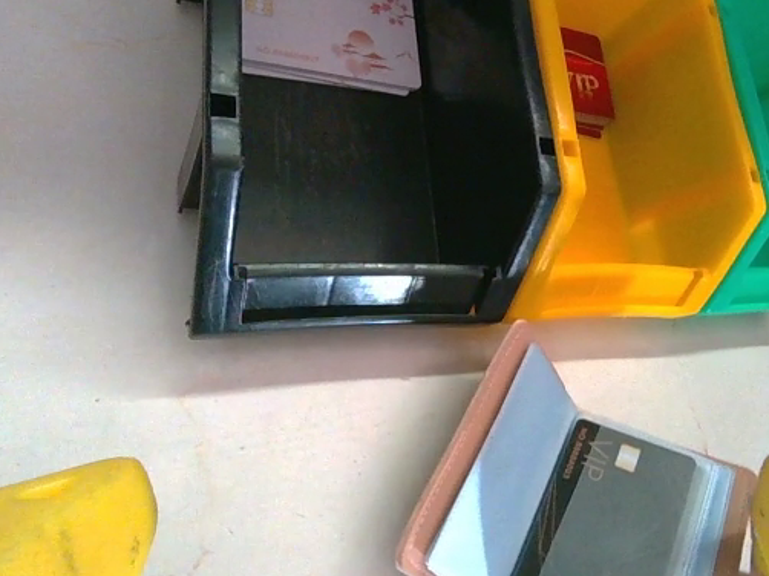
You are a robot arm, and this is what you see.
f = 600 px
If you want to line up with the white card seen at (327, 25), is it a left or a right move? left
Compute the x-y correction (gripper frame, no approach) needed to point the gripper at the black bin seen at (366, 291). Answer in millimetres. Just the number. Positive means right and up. [-29, -30]
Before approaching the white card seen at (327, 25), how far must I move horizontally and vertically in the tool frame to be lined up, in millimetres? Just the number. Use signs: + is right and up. [-54, 52]
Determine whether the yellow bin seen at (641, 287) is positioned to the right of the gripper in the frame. yes
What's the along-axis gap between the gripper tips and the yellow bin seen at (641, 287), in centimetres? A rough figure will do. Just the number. 18
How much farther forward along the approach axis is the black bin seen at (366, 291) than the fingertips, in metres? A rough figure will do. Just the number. 0.12
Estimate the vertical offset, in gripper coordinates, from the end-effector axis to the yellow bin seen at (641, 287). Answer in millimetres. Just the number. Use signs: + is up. -59
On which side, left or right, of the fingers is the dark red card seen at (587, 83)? right
